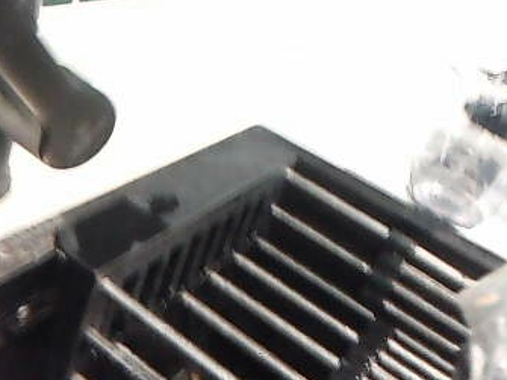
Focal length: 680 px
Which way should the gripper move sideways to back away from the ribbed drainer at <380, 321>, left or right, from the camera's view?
Left

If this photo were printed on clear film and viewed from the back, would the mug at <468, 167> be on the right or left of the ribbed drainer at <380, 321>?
Left

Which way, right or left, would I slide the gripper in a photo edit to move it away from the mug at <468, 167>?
Left

